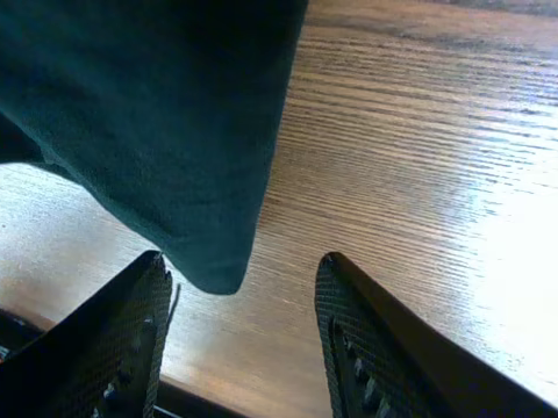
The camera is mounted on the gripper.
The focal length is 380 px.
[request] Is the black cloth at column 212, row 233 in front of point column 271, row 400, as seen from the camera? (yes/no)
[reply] Yes
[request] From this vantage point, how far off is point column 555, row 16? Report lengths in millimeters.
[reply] 94 mm
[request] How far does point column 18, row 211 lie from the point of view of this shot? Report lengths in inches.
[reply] 9.0 in
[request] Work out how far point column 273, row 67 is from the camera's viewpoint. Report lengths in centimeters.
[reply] 11.3 cm
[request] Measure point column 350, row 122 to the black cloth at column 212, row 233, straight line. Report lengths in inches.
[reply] 2.8 in
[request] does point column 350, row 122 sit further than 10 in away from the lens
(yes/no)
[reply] No
